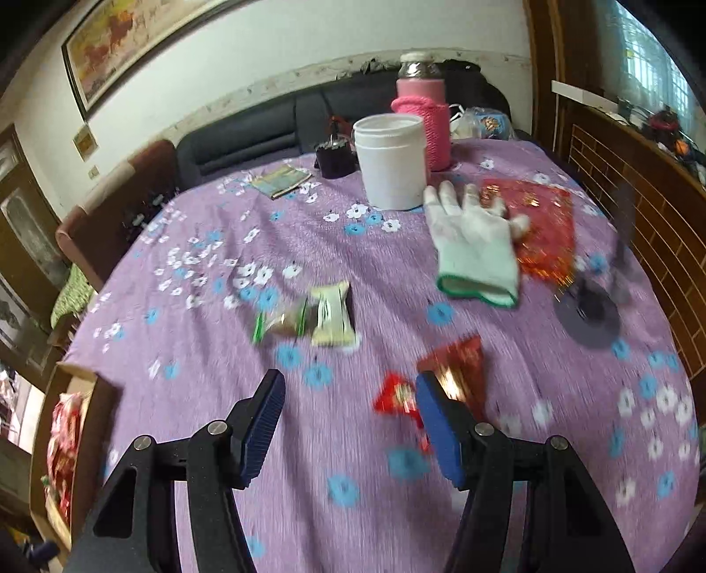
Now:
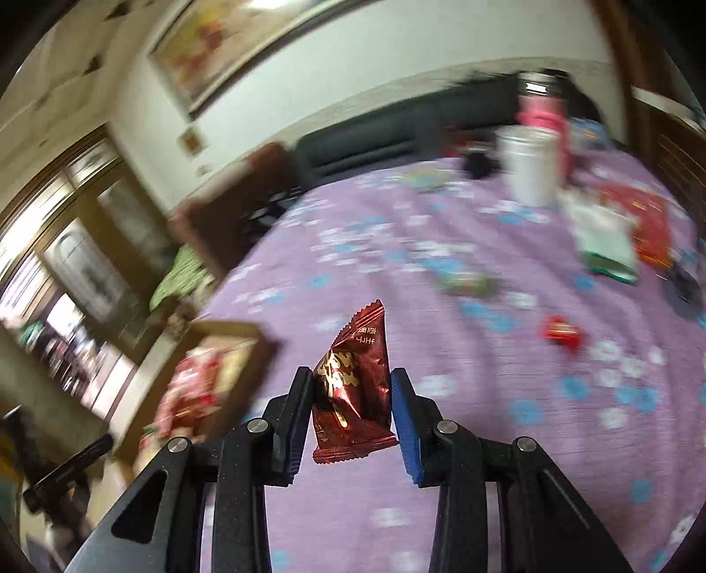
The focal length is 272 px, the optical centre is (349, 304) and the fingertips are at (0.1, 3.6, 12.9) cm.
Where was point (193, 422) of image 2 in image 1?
[67, 476]
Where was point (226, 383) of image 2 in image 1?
[80, 436]
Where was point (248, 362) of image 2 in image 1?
[87, 416]
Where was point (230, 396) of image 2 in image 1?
[80, 451]
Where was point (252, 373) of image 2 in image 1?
[96, 425]
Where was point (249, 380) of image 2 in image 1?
[96, 433]
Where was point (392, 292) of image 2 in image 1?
[206, 333]
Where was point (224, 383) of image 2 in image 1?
[79, 436]
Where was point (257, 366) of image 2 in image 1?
[99, 418]
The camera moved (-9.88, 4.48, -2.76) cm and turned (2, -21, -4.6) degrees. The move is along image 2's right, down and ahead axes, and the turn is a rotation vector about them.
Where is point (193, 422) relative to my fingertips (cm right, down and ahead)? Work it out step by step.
Same point in image 1: (67, 476)
Lens distortion: too large to triangulate
Depth ~ 26.9 cm
Right of the camera ~ -19.1 cm
Down from the camera ~ 14.4 cm
From the fingertips = (right, down, depth) - fingertips = (-19.1, 14.4, 26.9) - (0.1, 3.6, 12.9) = (-19.2, 10.8, 14.0) cm
Would closing now pinch that exact spot? no
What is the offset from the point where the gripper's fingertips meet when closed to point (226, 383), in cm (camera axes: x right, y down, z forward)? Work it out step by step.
Same point in image 1: (80, 436)
Lens distortion: too large to triangulate
Depth ~ 31.3 cm
Right of the camera ~ -15.7 cm
Down from the camera ~ 10.2 cm
From the fingertips = (right, down, depth) - fingertips = (-15.7, 10.2, 31.3) - (0.1, 3.6, 12.9) = (-15.8, 6.6, 18.4) cm
Would closing now pinch that exact spot? no
